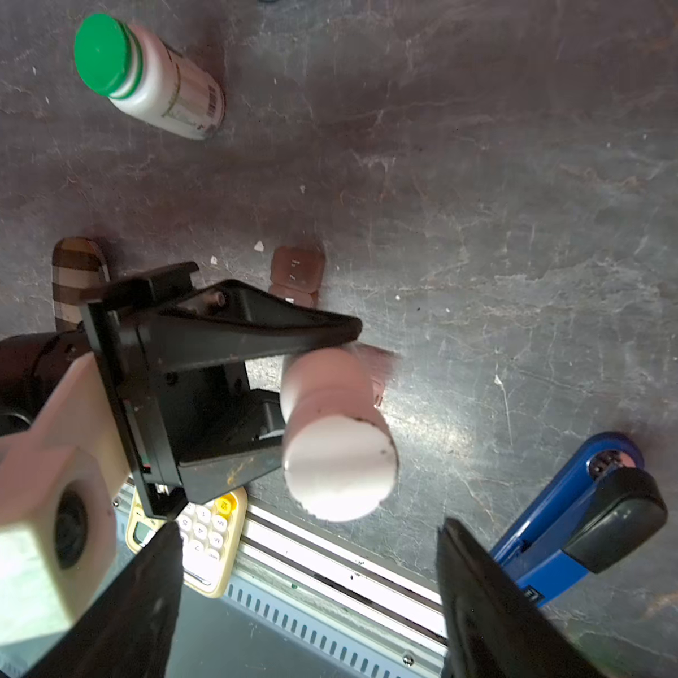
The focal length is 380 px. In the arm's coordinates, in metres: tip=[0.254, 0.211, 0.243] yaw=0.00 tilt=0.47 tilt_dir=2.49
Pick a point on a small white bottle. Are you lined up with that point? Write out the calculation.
Small white bottle: pixel (132, 69)
Spot straight below the gripper: (316, 517)
Error right in the picture ~ -0.159 m
Error up in the picture ~ 0.169 m
Picture right, in the arm's axes = (cos(yaw), sin(yaw)) = (cos(0.00), sin(0.00)) = (1.000, 0.000)
Picture up, in the arm's axes = (-sin(yaw), cos(yaw)) = (0.000, 1.000)
Move = error right * picture right + error up * picture up = -0.159 * (1.000, 0.000) + 0.169 * (0.000, 1.000) = (-0.159, 0.169) m
Goal = tip + move = (0.254, 0.211) + (-0.159, 0.169) = (0.095, 0.380) m
Length of the move = sqrt((-0.159)**2 + 0.169**2) = 0.232 m
Lined up (within 0.02 m)? 0.232 >= 0.02, so no
